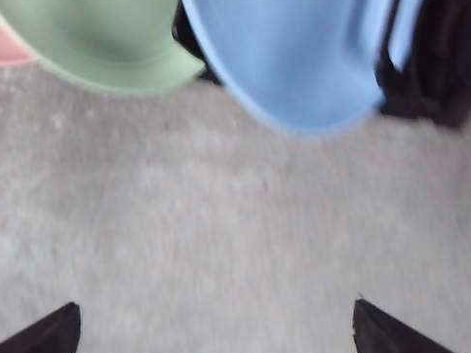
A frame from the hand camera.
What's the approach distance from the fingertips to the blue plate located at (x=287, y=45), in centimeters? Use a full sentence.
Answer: Counting only the direction the gripper points, the blue plate located at (x=287, y=45) is ahead of the jaw tips by 16 cm.
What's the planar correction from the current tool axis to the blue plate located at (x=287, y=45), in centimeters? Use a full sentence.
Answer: The alignment correction needed for the blue plate located at (x=287, y=45) in the tool frame is 4 cm to the right and 7 cm up.
